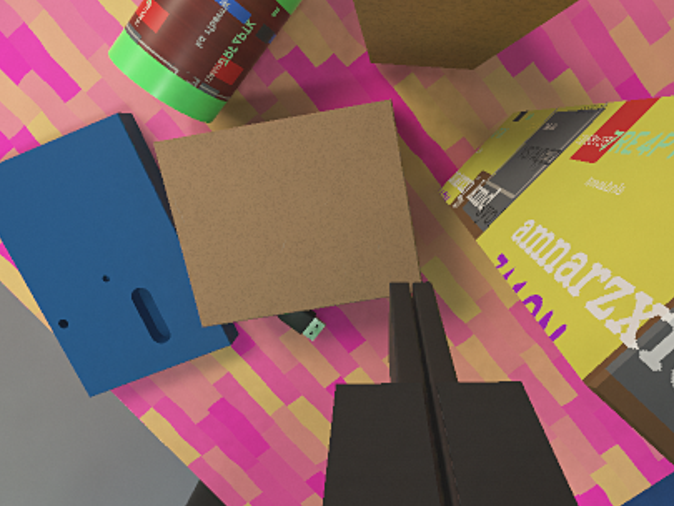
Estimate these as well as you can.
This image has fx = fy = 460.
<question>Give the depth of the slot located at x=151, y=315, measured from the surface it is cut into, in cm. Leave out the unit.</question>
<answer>1</answer>
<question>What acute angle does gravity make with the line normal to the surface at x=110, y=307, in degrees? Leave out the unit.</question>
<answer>0</answer>
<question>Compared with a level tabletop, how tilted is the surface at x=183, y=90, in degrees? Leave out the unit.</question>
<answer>38</answer>
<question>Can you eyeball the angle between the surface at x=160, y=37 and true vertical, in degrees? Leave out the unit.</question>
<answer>86</answer>
